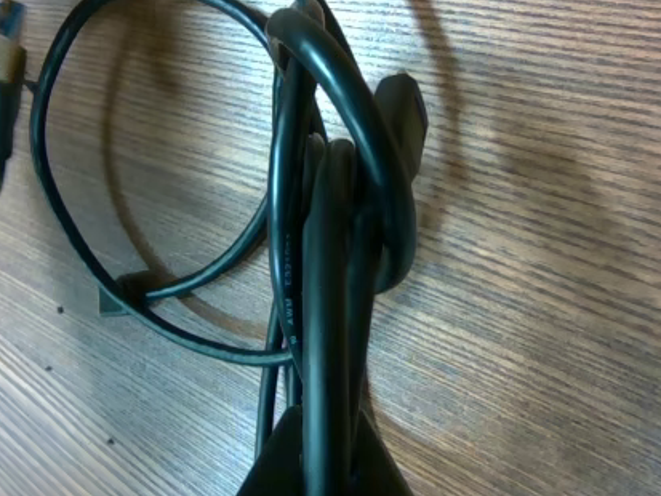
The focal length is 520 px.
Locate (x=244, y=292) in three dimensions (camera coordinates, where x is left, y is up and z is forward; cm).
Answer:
(3.1, -1.6, 18.7)

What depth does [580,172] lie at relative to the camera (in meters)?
0.128

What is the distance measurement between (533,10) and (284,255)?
0.093 m

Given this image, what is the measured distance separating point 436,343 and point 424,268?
0.022 meters

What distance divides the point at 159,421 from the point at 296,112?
17.5 centimetres

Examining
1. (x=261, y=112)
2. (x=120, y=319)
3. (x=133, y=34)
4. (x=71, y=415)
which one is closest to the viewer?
(x=261, y=112)

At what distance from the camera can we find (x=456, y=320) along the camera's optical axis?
14.9cm

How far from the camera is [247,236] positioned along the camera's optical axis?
17.8cm

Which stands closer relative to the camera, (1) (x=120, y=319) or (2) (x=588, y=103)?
(2) (x=588, y=103)

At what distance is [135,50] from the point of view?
0.666 ft

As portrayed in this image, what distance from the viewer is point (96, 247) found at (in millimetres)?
228

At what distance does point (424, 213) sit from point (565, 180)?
0.038m

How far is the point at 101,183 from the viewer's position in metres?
0.221

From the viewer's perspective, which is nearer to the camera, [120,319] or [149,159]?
[149,159]

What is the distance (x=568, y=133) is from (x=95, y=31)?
0.620ft

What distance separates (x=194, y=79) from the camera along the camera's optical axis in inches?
7.43

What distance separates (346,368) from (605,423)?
95 mm

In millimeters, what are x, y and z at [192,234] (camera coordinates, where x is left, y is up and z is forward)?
(52, 5, 197)

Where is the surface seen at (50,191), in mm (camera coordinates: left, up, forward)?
(123, 25, 226)

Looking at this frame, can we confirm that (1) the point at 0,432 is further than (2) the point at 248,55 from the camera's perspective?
Yes

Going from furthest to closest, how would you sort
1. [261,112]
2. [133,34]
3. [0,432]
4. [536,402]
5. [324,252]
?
[0,432]
[133,34]
[261,112]
[536,402]
[324,252]

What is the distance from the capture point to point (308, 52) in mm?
80

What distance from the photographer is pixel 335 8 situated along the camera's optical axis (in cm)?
15.7
